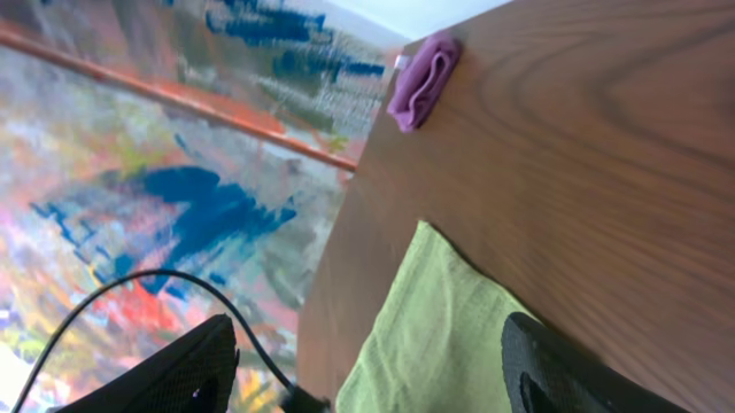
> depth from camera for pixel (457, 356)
approx. 30.7 centimetres
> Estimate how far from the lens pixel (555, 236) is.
approx. 24.7 centimetres
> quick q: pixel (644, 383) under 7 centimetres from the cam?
nope
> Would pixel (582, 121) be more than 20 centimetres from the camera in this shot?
yep
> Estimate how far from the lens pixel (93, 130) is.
approx. 110.6 centimetres
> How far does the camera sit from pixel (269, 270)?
approx. 133.3 centimetres
